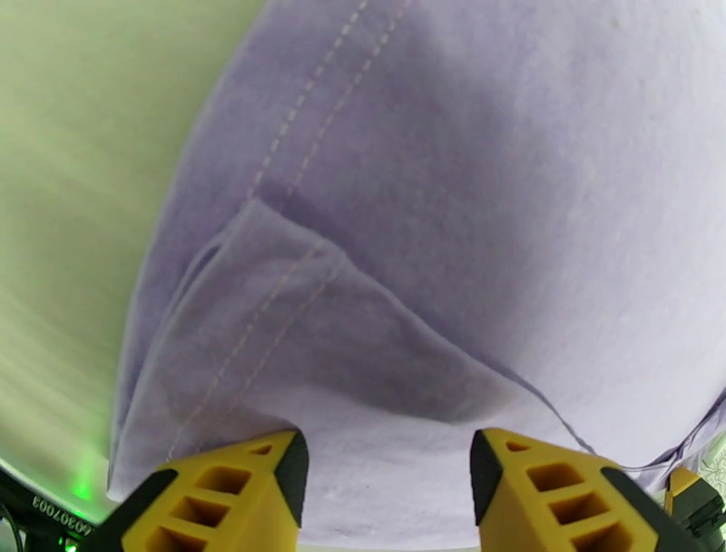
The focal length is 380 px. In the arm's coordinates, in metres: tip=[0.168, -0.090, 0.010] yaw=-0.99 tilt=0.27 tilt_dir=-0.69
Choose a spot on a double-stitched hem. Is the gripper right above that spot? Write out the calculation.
Double-stitched hem: at (300, 119)
Spot straight below the gripper: (375, 435)
Error right in the image: about -0.014 m
Error up in the image: about 0.080 m
Image right, in the arm's axes = (cos(yaw), sin(yaw)) = (cos(-0.99), sin(-0.99)) = (0.549, -0.836)
Image up, in the arm's axes = (-sin(yaw), cos(yaw)) = (0.836, 0.549)
Move = error right * image right + error up * image up = -0.014 * (0.549, -0.836) + 0.080 * (0.836, 0.549) = (0.059, 0.056) m
Goal = tip + move = (0.168, -0.090) + (0.059, 0.056) = (0.227, -0.034) m
Distance to move = sqrt(0.059^2 + 0.056^2) = 0.081 m
Lined up (within 0.02 m)? 0.081 >= 0.02, so no
